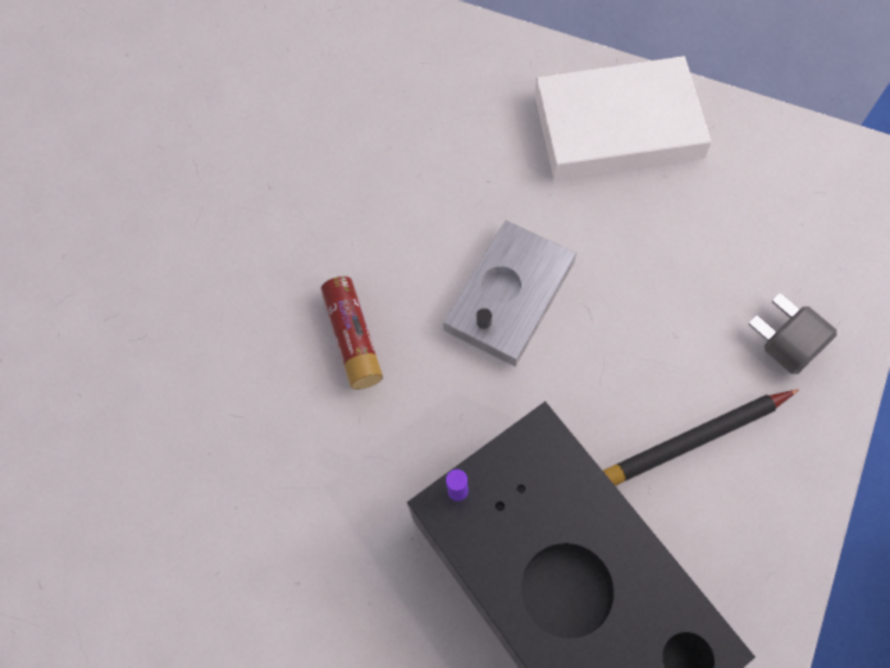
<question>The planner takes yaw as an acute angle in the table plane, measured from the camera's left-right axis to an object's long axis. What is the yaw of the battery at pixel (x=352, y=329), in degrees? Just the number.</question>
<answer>72</answer>
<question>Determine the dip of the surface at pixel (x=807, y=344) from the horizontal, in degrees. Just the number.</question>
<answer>1</answer>
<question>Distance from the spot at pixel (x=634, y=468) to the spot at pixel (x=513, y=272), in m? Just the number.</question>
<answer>0.14</answer>
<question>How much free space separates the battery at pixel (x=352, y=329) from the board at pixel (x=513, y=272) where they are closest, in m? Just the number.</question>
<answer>0.05</answer>
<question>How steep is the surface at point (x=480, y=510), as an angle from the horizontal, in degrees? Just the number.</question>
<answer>0</answer>
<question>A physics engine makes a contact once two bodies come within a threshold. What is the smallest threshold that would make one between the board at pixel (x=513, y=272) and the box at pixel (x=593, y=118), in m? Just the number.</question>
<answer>0.05</answer>
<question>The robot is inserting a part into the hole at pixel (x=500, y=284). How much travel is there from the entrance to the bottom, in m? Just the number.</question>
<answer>0.01</answer>
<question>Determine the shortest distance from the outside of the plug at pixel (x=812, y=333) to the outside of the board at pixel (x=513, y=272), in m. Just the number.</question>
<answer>0.11</answer>
